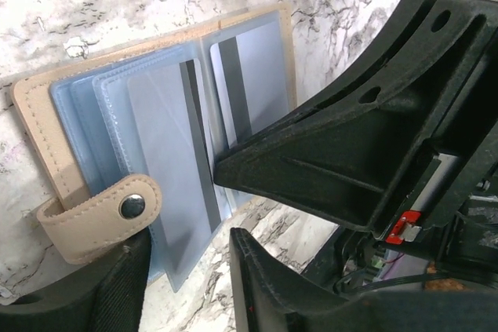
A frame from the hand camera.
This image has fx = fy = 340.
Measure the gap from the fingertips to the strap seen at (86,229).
About 1.8 in.

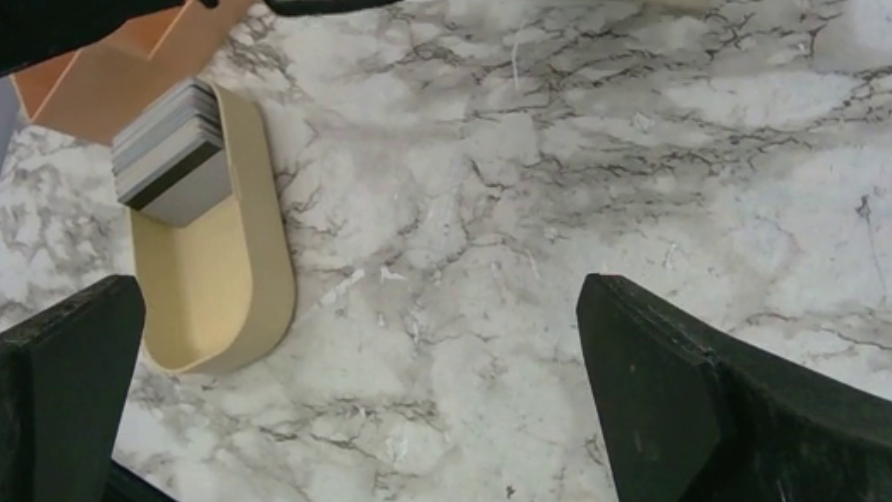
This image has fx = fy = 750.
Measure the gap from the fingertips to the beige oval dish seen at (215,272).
About 14.4 in.

